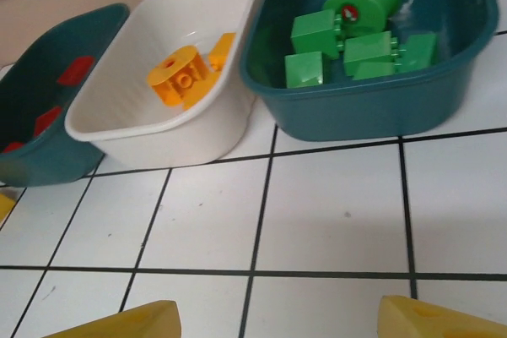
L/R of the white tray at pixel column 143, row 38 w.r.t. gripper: left
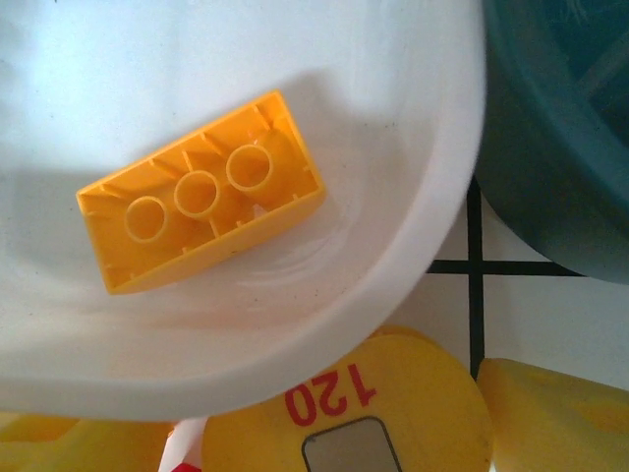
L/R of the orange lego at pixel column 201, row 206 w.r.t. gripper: left
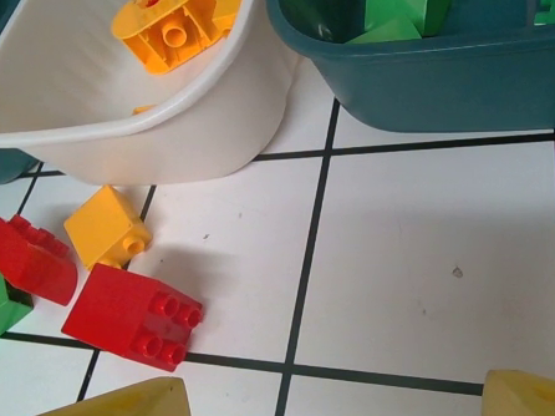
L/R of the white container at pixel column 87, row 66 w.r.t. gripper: left
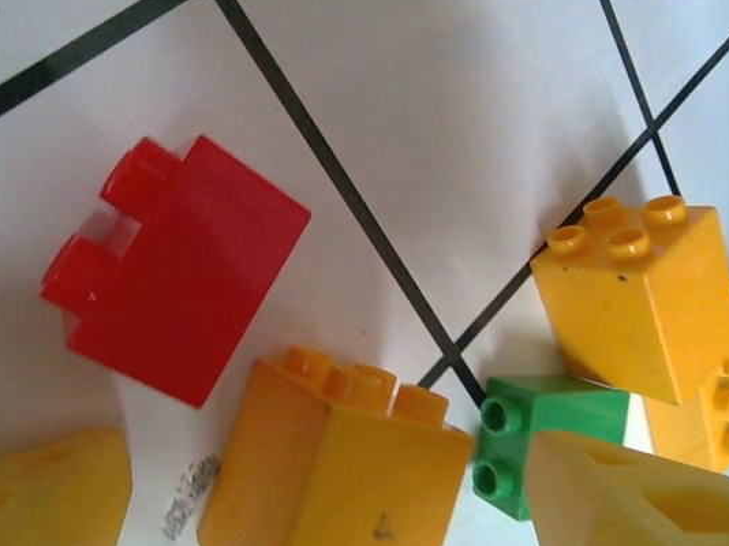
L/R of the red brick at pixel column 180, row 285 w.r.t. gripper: left
